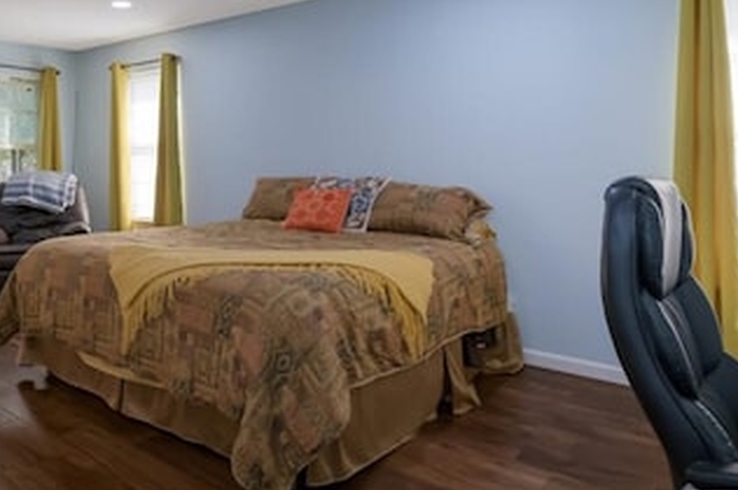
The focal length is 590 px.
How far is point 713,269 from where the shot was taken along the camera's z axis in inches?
126

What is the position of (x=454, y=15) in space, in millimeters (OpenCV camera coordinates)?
(501, -1445, 3717)

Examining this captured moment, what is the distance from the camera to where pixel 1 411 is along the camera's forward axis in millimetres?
2591

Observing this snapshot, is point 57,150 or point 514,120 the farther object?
point 57,150

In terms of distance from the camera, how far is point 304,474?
7.39 feet

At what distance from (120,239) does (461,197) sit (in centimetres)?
194

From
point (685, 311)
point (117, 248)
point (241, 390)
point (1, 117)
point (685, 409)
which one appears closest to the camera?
point (685, 409)

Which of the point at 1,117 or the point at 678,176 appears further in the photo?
the point at 1,117

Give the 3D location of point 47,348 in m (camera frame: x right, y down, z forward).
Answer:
(-1.70, 0.55, 2.95)

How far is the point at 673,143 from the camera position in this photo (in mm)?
3228

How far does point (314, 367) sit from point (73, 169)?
199 inches

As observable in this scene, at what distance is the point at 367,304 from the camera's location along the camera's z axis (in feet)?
7.79

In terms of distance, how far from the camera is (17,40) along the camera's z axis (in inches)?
198

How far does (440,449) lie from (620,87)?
6.78 feet

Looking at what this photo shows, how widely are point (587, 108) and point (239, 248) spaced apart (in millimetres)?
2025

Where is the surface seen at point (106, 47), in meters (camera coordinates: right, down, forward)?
(-2.70, -2.02, 5.49)

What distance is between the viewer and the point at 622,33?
3.33m

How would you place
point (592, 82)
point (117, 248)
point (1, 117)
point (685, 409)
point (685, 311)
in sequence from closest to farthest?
1. point (685, 409)
2. point (685, 311)
3. point (117, 248)
4. point (592, 82)
5. point (1, 117)

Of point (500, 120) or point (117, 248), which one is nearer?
point (117, 248)

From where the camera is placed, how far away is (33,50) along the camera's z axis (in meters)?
5.30

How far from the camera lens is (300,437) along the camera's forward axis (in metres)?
2.02

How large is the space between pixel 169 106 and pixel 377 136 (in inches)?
79.9

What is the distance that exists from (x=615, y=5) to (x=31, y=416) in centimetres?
356
